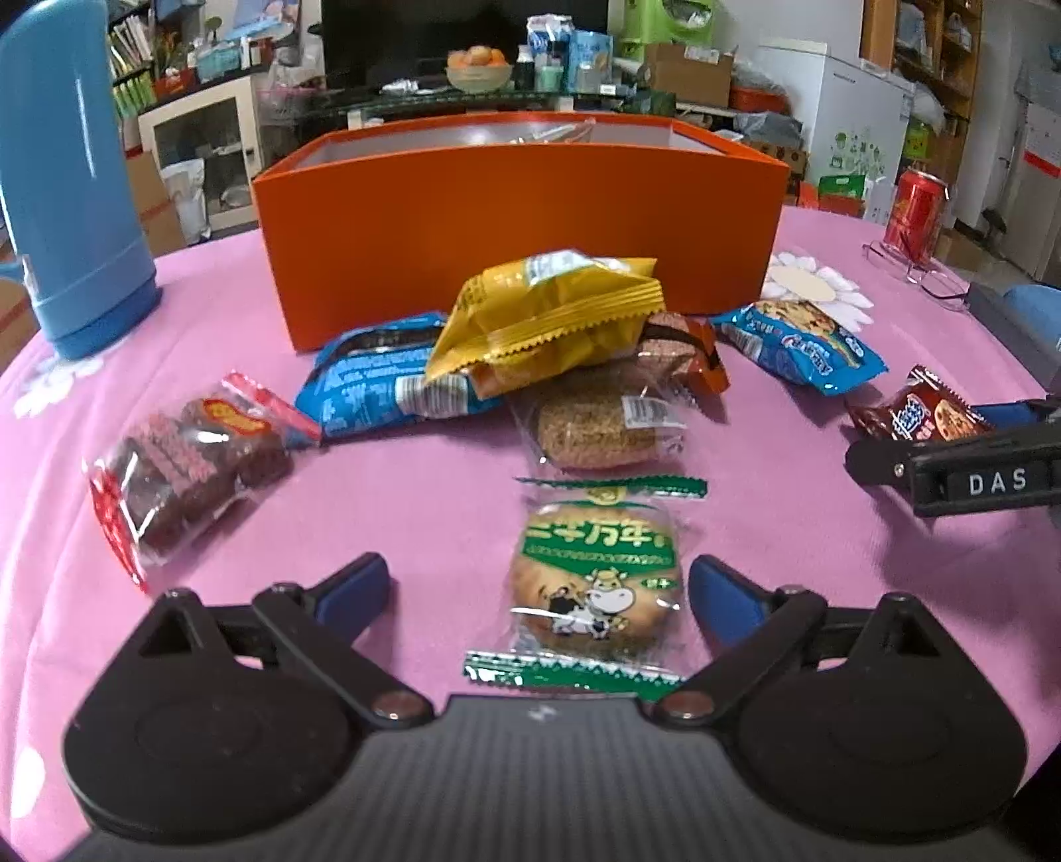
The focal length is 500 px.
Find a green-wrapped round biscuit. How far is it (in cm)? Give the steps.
Location: (597, 584)
Opposite edges: (508, 575), (681, 584)
Size in the image = sqrt((681 - 508)^2 + (584 - 575)^2) = 173 px
True size: about 5.2 cm
Distance from the camera = focal length * true size / size in the image = 500 * 5.2 / 173 = 15.0 cm
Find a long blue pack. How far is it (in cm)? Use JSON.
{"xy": [378, 385], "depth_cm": 19.5}
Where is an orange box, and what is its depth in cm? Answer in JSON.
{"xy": [524, 219], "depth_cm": 22.4}
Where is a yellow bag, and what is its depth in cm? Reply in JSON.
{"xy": [551, 312], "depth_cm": 16.0}
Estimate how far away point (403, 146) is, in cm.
32.0
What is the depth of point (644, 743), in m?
0.05
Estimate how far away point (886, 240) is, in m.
0.45
